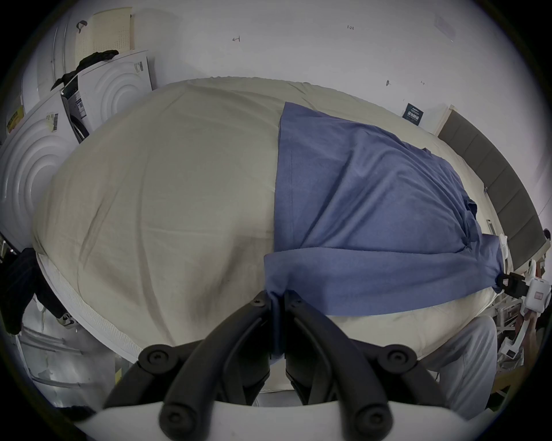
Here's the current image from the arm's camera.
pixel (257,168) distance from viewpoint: 8.3 inches
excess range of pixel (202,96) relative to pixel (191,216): 8.7 inches
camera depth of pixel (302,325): 2.7 inches
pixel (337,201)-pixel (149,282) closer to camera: pixel (149,282)
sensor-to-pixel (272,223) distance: 6.7 inches
